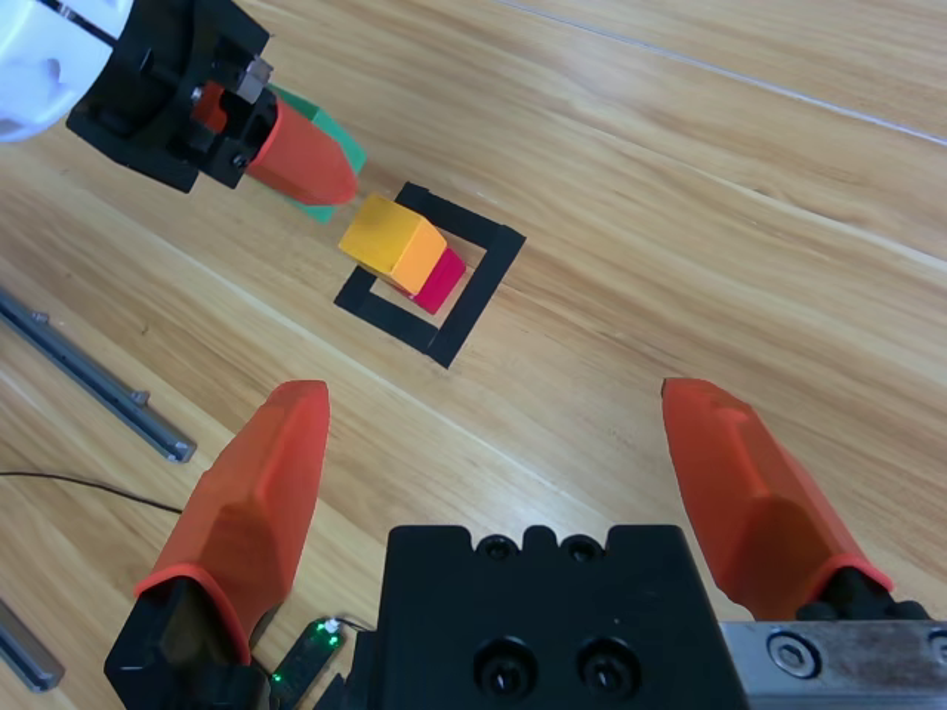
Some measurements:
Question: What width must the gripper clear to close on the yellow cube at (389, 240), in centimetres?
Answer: Approx. 5.2 centimetres

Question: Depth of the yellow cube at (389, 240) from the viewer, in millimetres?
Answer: Approx. 322 millimetres

